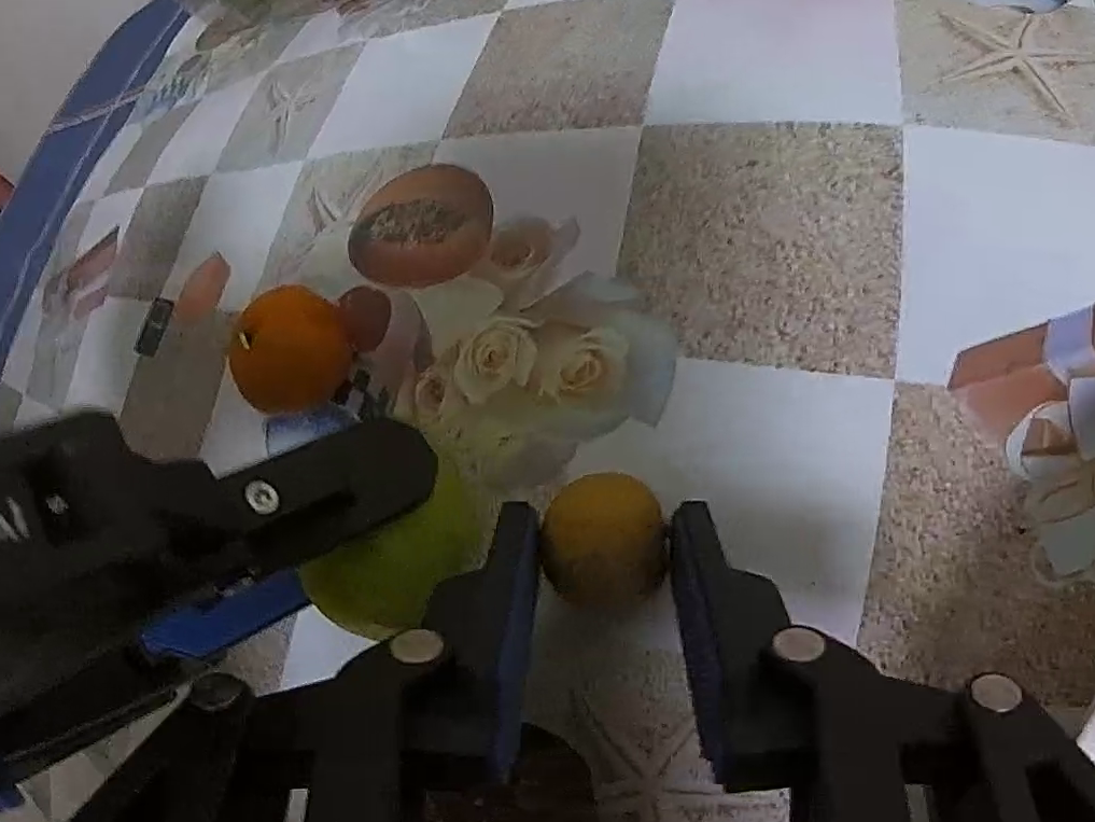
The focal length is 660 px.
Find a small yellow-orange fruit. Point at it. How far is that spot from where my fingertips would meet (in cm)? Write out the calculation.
Where the fingertips would meet: pixel (601, 535), depth ≈ 12.9 cm
Small yellow-orange fruit: pixel (603, 553), depth ≈ 11.8 cm
Ahead = object depth − fingertip depth = 11.8 − 12.9 = -1.1 cm
Right of the fingertips ≈ 0.0 cm
Down from the fingertips ≈ 0.0 cm
Distance = √(ahead² + right² + down²) = √((-1.1)² + 0.0² + 0.0²) = 1.1 cm
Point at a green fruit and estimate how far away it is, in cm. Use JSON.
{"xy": [396, 577], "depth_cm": 11.9}
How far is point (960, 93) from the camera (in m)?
0.140
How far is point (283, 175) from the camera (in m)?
0.230
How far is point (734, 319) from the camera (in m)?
0.145
